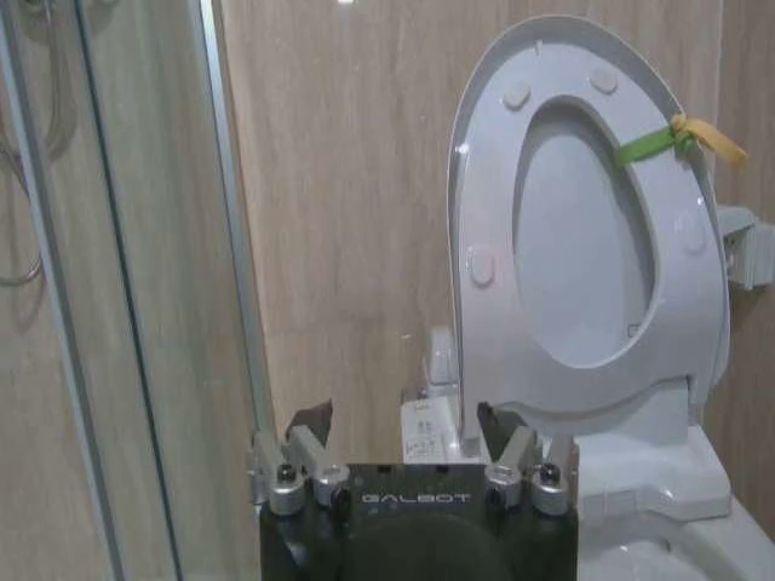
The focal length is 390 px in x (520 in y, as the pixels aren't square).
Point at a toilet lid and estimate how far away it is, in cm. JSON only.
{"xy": [590, 279], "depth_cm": 60.2}
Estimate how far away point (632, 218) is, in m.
0.576
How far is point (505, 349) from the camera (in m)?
0.555
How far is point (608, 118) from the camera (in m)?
0.584
